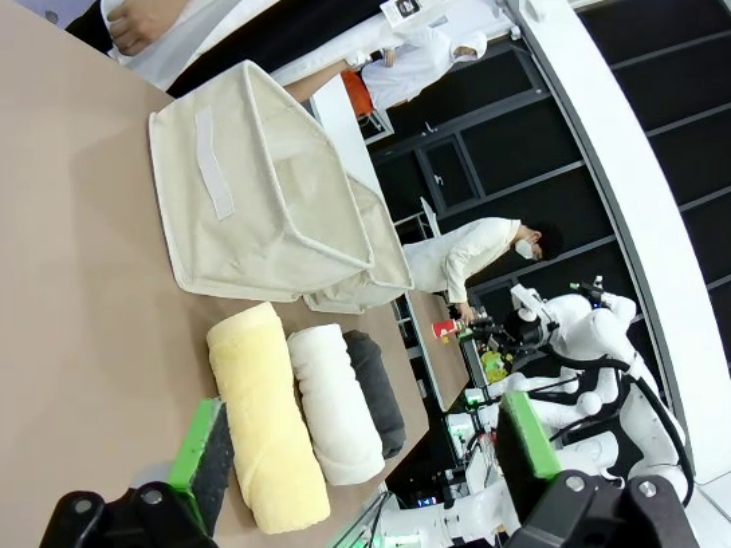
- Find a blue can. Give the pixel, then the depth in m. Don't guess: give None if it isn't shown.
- None
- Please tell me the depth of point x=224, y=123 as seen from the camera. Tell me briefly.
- About 0.47 meters from the camera.
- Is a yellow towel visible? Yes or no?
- Yes.
